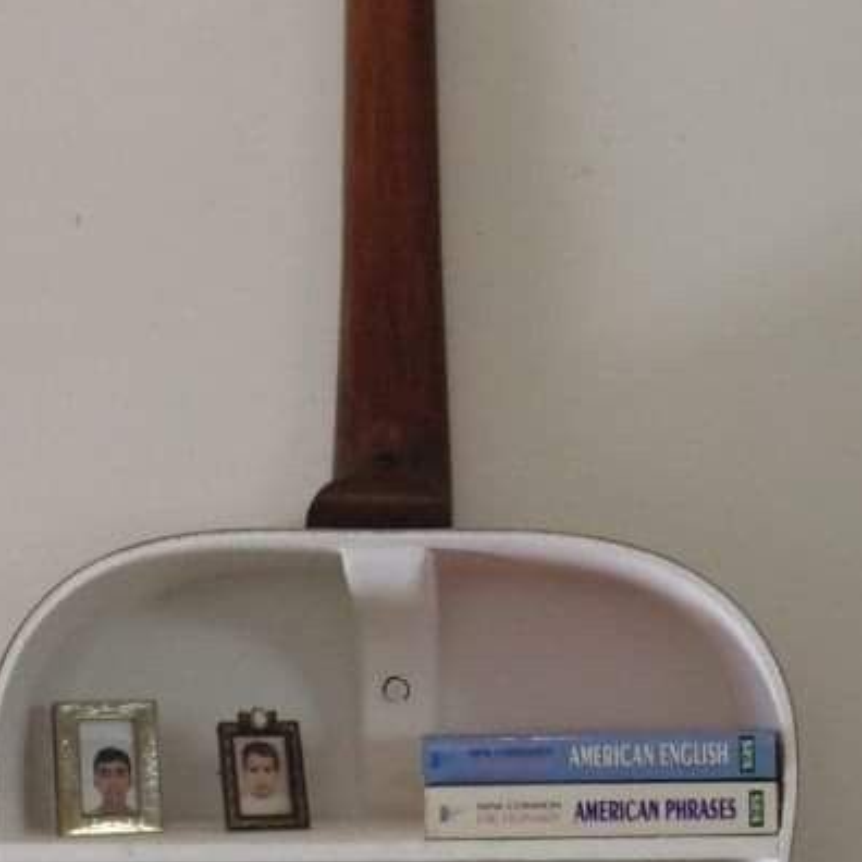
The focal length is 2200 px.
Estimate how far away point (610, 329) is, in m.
1.000
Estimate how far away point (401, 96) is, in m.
0.959
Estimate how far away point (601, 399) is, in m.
0.996
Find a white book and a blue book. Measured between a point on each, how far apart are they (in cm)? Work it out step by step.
White book: at (601, 808), depth ≈ 86.1 cm
Blue book: at (606, 756), depth ≈ 86.2 cm
Gap in the image plane ≈ 2.1 cm
Depth gap = 86.2 − 86.1 = 0.1 cm
Straight-line distance = √(gap in the image plane² + depth gap²) = √(2.1² + 0.1²) = 2.1 cm
